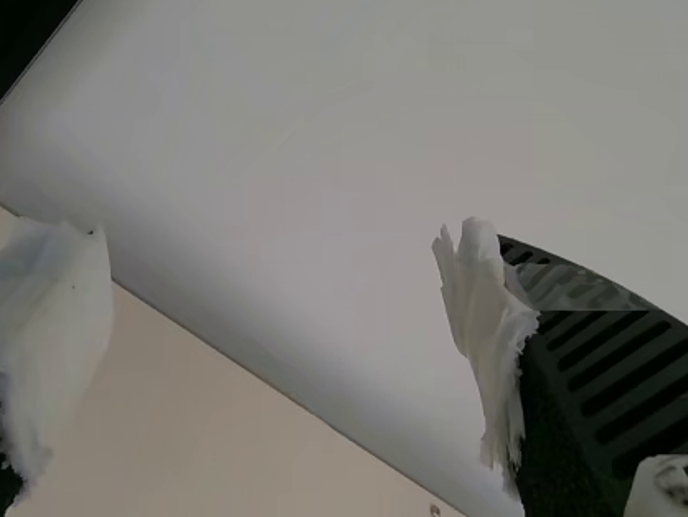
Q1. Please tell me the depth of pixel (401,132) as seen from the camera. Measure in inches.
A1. 18in.

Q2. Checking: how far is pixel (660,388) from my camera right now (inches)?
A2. 3in.

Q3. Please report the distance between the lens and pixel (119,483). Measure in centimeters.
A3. 45cm.

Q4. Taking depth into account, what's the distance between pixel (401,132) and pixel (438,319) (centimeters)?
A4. 19cm.

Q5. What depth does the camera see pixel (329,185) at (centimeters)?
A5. 49cm.

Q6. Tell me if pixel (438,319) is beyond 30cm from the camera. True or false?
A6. True.

